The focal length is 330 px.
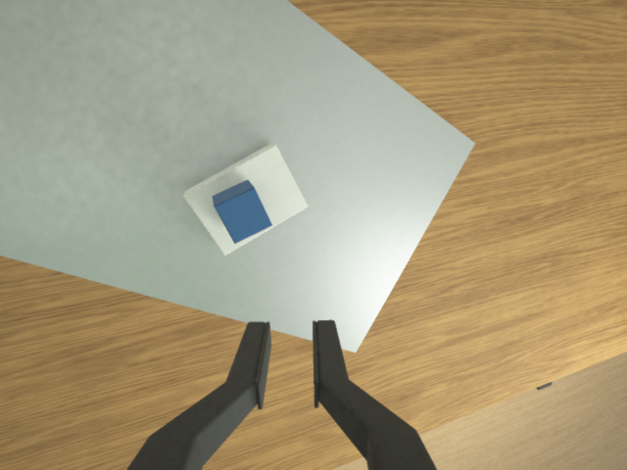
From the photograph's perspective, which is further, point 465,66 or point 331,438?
point 331,438

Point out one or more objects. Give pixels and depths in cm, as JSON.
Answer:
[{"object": "block", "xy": [241, 211], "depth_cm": 29.2}, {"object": "box", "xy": [266, 184], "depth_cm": 33.9}]

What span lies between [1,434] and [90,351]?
133 mm

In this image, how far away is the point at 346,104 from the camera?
1.197ft

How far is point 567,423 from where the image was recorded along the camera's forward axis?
2.01 metres

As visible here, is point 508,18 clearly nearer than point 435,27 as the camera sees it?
No

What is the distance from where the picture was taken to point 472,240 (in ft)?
1.60

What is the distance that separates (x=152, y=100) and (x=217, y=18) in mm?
97

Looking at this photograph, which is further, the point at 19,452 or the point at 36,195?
the point at 19,452

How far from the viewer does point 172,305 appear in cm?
37.6

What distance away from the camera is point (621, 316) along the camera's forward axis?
0.69 metres

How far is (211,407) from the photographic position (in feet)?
0.28

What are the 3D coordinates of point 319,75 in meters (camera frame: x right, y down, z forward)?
(0.007, -0.169, 0.347)

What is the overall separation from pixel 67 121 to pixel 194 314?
0.23 m

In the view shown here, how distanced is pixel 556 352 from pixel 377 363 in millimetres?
415

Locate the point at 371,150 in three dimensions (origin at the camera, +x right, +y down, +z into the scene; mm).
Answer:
(70, -102, 392)

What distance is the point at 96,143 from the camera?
0.996 ft

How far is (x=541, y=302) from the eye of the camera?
587 millimetres
